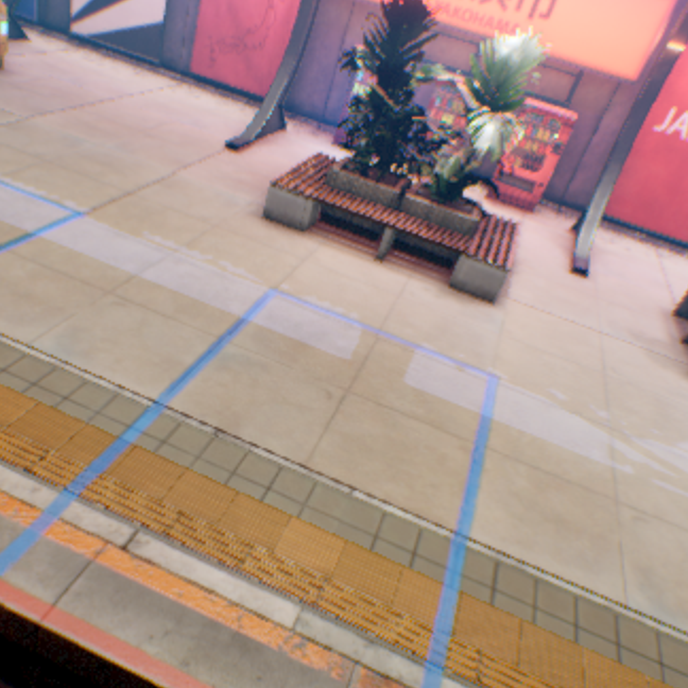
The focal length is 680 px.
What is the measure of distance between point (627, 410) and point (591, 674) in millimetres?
4599

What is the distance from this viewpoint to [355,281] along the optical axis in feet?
33.4

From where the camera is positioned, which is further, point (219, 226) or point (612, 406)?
point (219, 226)

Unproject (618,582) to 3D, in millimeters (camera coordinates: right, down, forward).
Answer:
(2401, 2146, 6142)

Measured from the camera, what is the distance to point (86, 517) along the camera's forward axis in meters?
4.92

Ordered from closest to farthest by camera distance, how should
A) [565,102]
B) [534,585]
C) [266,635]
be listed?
[266,635] < [534,585] < [565,102]

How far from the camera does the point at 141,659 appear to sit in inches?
161

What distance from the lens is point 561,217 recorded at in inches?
656

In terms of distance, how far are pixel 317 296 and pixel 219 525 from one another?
15.3 feet

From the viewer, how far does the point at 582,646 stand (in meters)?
5.38

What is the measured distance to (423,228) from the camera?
36.6 feet

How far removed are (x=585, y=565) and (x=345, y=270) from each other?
18.5ft

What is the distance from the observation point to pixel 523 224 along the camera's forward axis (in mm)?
15319

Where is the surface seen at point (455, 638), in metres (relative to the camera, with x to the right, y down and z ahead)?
(0.82, 2.23, 5.04)

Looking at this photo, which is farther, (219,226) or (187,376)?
(219,226)

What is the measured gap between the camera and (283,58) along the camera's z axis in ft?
50.6

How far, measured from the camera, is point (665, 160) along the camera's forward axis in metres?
15.9

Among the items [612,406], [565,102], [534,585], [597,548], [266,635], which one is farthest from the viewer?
[565,102]

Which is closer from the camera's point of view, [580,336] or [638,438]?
[638,438]

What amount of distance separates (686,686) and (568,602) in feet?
3.30

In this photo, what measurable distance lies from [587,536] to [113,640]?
4.50 metres

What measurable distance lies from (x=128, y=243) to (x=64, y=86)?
7.71 metres

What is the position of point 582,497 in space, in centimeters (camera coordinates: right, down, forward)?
(239, 161, 712)
